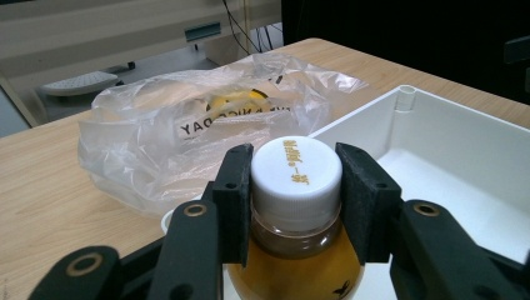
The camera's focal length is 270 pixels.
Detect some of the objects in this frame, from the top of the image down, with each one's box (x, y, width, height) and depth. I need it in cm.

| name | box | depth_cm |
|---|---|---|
| clear plastic bag | [79, 54, 290, 162] | 25.6 |
| white plastic bin | [311, 85, 219, 214] | 28.2 |

